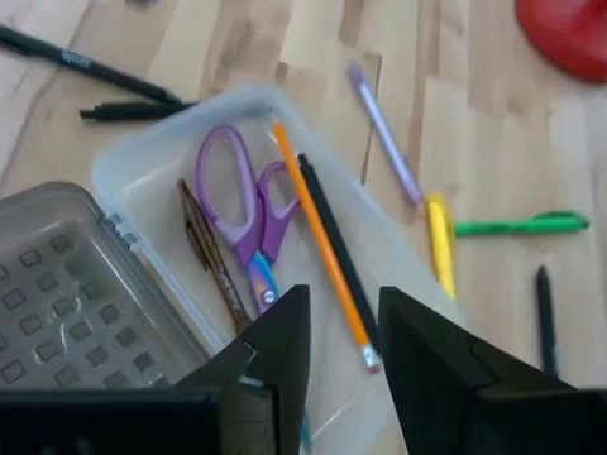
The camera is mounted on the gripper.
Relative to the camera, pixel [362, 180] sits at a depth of 312 mm.
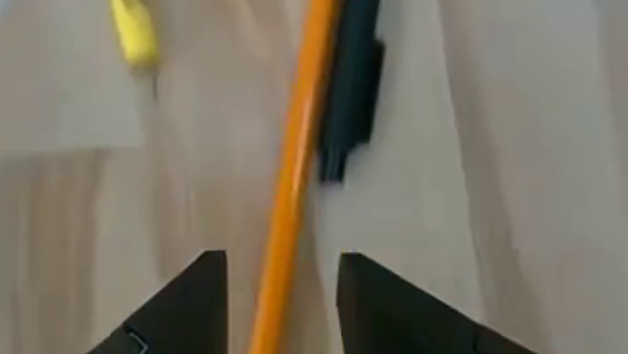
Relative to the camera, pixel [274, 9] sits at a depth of 164 mm.
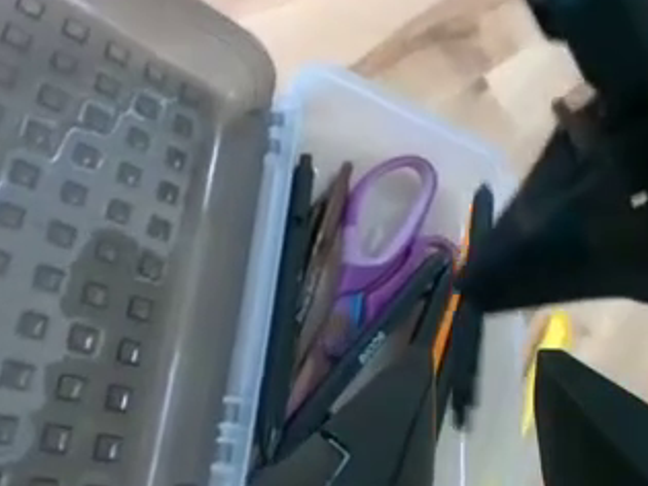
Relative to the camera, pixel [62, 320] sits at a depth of 247 mm.
